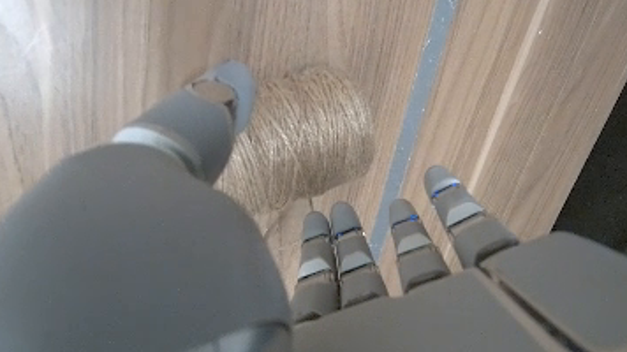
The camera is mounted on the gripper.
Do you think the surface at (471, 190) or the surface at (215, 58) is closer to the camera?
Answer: The surface at (215, 58)
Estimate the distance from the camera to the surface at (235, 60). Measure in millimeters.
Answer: 244 mm
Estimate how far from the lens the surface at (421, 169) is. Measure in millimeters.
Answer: 347 mm
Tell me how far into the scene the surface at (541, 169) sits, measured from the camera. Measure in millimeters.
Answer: 420 mm
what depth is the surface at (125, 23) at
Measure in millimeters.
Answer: 212 mm
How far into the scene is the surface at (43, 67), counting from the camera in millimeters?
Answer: 204 mm
